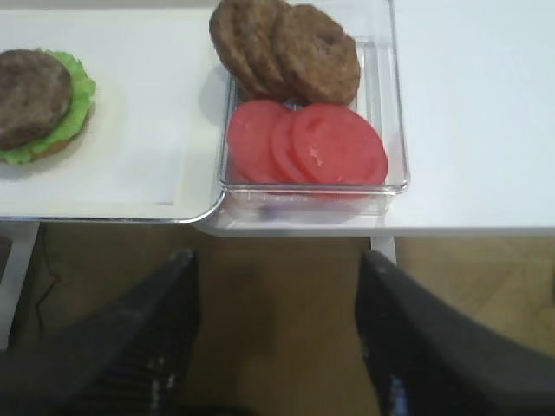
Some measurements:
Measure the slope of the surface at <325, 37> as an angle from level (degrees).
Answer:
41
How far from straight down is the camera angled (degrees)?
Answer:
23
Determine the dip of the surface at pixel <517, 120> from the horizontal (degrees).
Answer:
0
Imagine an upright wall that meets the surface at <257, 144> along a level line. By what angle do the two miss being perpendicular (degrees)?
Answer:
28
